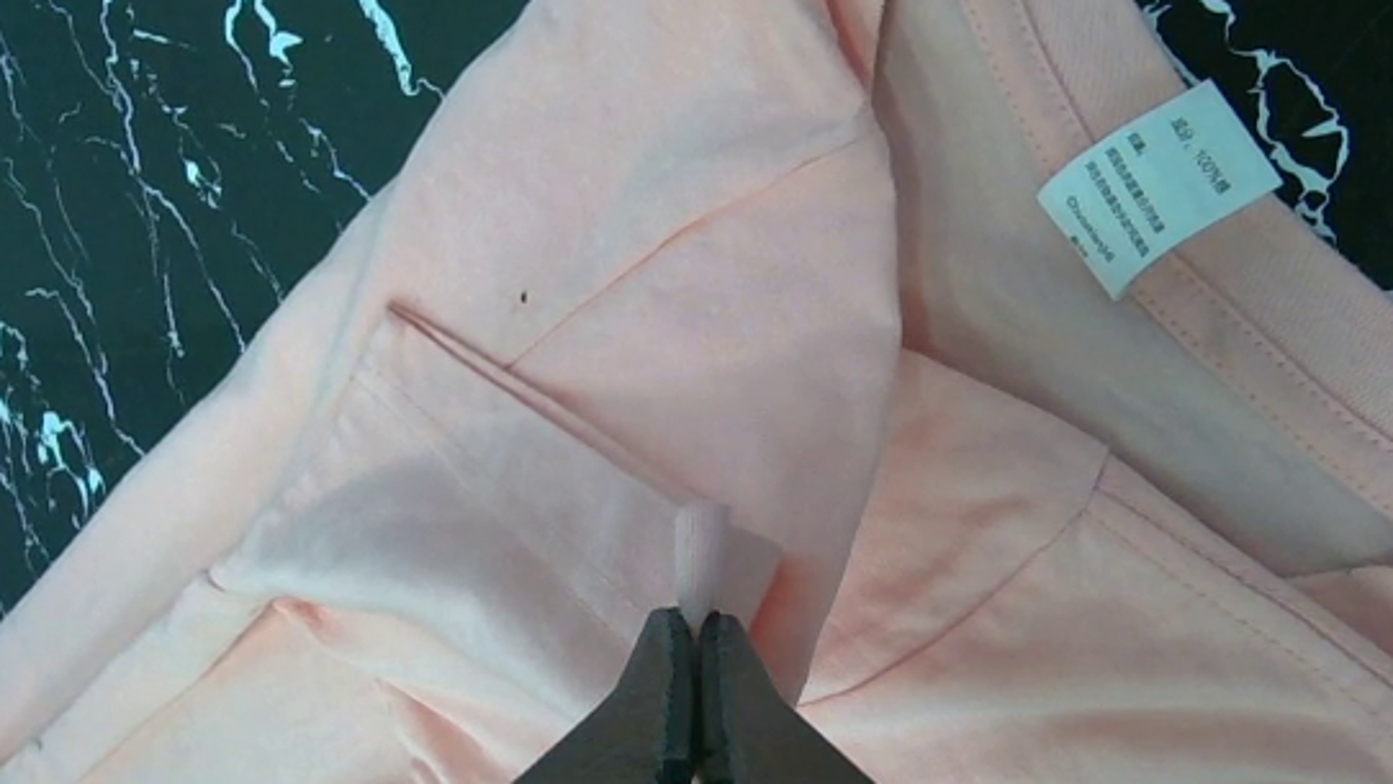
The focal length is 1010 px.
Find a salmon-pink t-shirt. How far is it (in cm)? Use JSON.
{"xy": [1165, 548], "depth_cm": 19.1}
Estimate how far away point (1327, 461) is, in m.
0.181
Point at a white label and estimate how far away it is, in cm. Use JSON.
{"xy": [1175, 168], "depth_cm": 18.1}
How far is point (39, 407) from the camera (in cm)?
38.6
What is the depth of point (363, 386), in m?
0.277
